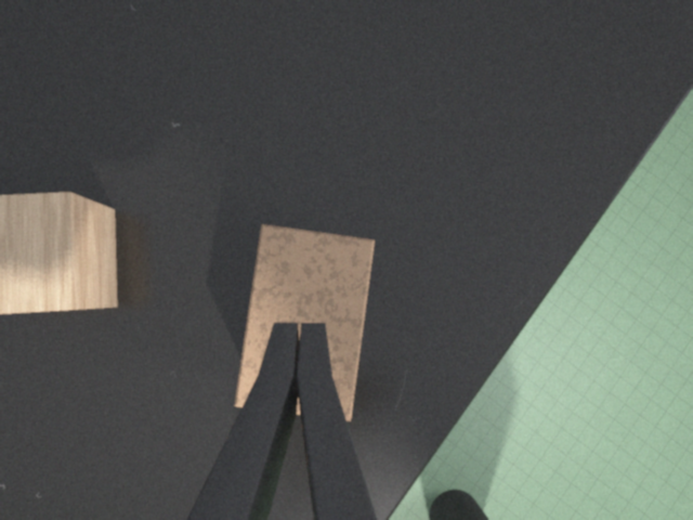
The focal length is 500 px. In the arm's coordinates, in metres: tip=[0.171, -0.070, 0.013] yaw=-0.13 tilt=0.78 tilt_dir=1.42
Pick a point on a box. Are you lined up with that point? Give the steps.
Box: at (309, 294)
Going straight down, the gripper lands at: (307, 330)
Gap right in the image ≈ 0.000 m
Gap up in the image ≈ 0.013 m
Image right, in the arm's axes = (cos(yaw), sin(yaw)) = (cos(-0.13), sin(-0.13)) = (0.992, -0.130)
Image up, in the arm's axes = (-sin(yaw), cos(yaw)) = (0.130, 0.992)
Move = gap right · image right + gap up · image up = 0.000 · (0.992, -0.130) + 0.013 · (0.130, 0.992) = (0.002, 0.013) m
Target = tip + move = (0.171, -0.070) + (0.002, 0.013) = (0.173, -0.057) m
Distance to move = √(0.002² + 0.013²) = 0.013 m
Lined up (within 0.02 m)? 0.013 < 0.02, so yes
